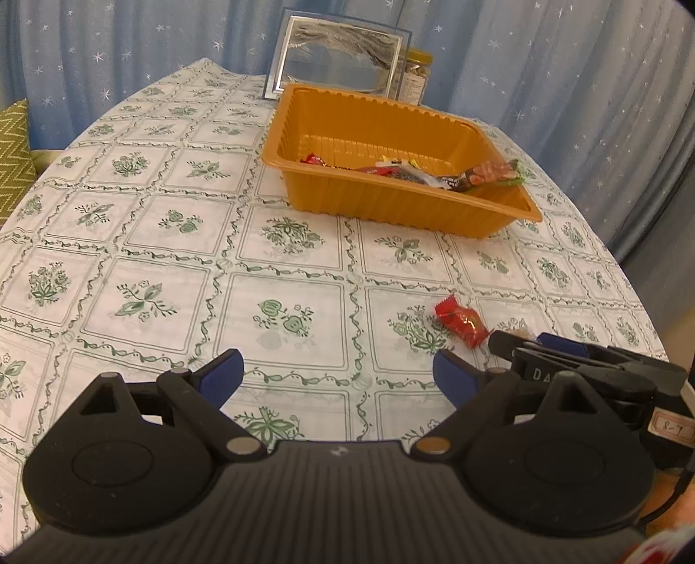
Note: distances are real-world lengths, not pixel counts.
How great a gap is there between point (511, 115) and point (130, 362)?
3.334 ft

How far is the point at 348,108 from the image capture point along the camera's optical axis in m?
0.378

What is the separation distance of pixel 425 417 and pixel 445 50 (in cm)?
81.9

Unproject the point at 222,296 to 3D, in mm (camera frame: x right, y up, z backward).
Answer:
(-81, -15, -216)

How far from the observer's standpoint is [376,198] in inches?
10.84

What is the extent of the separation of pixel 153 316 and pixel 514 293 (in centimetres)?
31.0

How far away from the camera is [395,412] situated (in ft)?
0.604

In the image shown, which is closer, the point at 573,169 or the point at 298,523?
the point at 298,523

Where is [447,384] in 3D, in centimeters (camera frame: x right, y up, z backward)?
(4.4, -4.5, -12.1)

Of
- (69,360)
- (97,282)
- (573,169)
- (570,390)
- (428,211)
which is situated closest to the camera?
(570,390)

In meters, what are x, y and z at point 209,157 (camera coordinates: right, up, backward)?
(-0.146, 0.132, -0.329)

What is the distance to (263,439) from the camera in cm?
15.8

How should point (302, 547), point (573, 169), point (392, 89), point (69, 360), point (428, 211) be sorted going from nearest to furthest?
point (302, 547), point (69, 360), point (428, 211), point (392, 89), point (573, 169)

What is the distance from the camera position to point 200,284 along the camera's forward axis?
0.718ft

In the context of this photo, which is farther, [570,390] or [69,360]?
[69,360]

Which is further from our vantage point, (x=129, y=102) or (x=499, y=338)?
(x=129, y=102)

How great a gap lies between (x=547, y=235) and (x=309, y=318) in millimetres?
356

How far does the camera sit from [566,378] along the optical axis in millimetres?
76

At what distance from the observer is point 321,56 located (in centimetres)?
43.7

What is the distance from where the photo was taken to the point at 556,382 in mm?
76

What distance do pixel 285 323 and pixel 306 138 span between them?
10.83 inches

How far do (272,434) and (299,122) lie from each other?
13.95 inches

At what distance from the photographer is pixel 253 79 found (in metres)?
0.580
